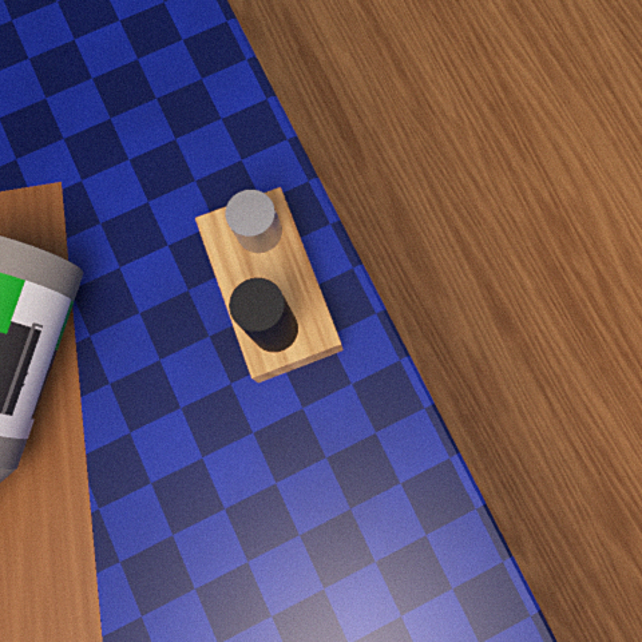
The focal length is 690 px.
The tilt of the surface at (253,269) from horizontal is 0°.
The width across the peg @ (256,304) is 2.2 centimeters.
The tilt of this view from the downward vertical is 13°.
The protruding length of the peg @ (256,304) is 5.0 centimeters.
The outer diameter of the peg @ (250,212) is 2.2 centimeters.
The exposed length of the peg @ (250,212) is 2.5 centimeters.
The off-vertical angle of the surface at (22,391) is 16°.
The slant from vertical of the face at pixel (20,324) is 37°.
